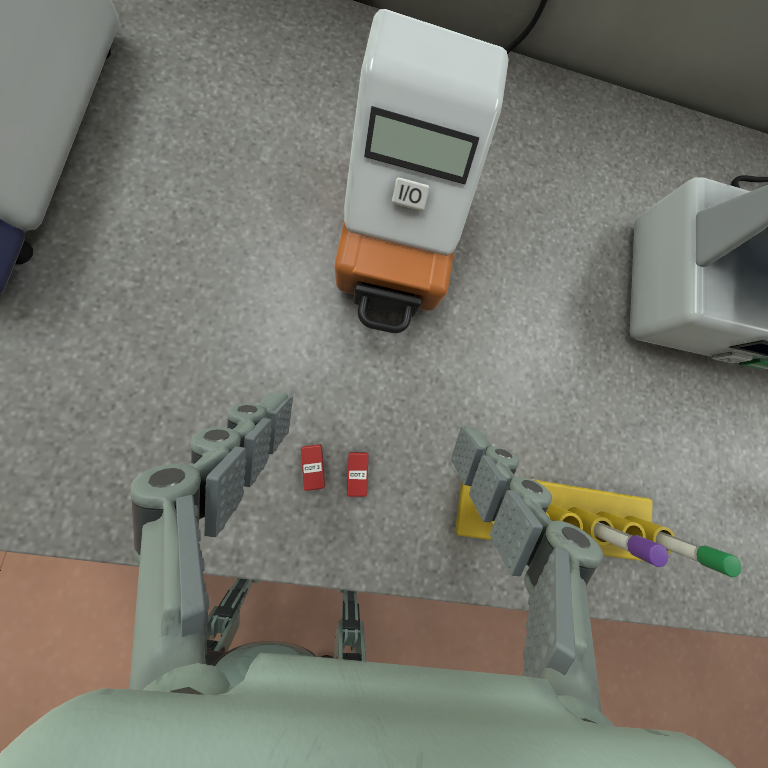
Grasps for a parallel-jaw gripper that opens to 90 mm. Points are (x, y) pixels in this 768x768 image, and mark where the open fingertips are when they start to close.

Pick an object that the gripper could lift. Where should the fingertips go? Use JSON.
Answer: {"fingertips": [[290, 468], [336, 463]]}

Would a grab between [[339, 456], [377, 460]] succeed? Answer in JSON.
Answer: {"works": true}

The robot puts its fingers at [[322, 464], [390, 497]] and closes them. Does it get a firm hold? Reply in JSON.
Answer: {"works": false, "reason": "blocked"}

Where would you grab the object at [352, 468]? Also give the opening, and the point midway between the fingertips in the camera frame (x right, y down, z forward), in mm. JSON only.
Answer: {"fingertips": [[335, 472], [378, 472]], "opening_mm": 39, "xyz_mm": [-24, 81, 258]}

